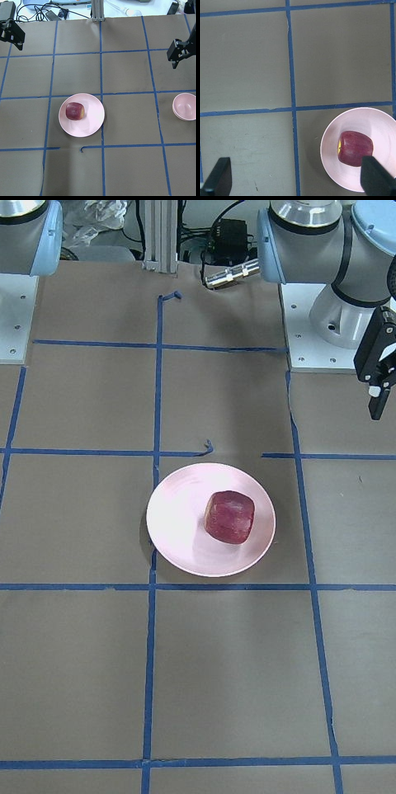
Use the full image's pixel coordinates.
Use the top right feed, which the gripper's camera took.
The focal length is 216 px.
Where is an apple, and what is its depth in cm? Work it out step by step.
Position in the image: (355, 148)
Endpoints: (352, 166), (358, 132)
Size in pixels = sqrt((358 - 352)^2 + (166 - 132)^2) = 35 px
Actual size: about 7.4 cm
Depth = focal length * actual size / size in pixels = 216 * 7.4 / 35 = 45.7 cm
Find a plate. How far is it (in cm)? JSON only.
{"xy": [387, 130], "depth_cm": 51.2}
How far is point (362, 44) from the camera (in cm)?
51.2
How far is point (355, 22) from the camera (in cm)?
50.9
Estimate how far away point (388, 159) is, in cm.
51.7
